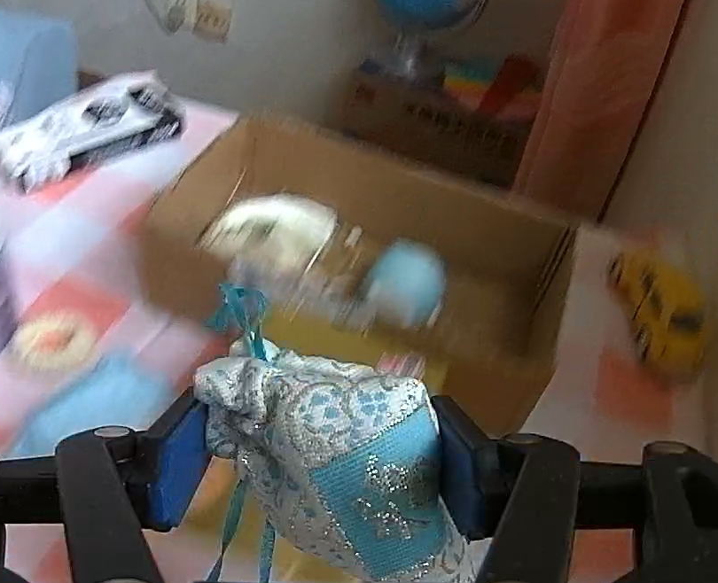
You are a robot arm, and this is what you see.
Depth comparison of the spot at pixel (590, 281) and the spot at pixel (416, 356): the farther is the spot at pixel (590, 281).
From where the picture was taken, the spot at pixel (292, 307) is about 0.319 m away.
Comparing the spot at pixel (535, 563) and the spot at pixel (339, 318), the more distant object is the spot at pixel (339, 318).
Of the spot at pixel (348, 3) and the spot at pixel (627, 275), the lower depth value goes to the spot at pixel (627, 275).
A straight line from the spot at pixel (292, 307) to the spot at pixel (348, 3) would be 1.122 m long.
